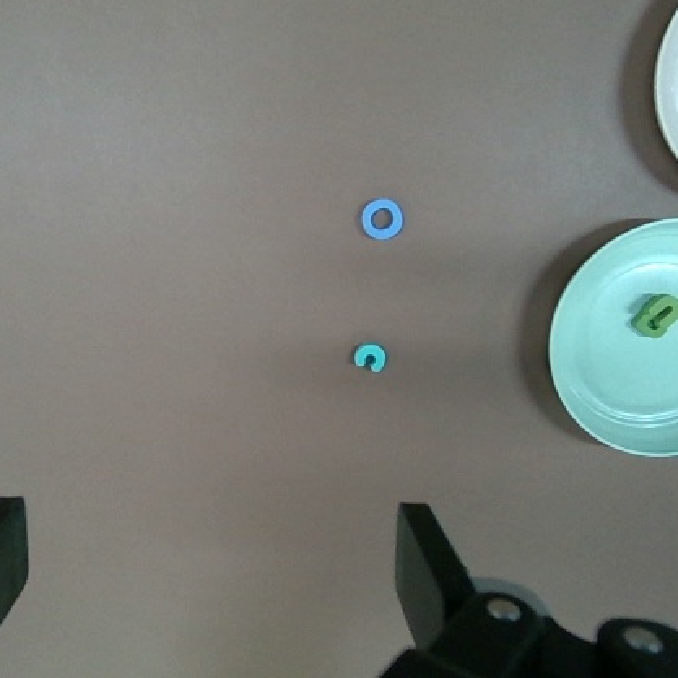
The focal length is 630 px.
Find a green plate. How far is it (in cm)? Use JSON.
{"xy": [639, 392], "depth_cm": 53.1}
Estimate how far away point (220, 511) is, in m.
0.561
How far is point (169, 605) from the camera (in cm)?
57.8
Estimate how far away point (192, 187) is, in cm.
51.3
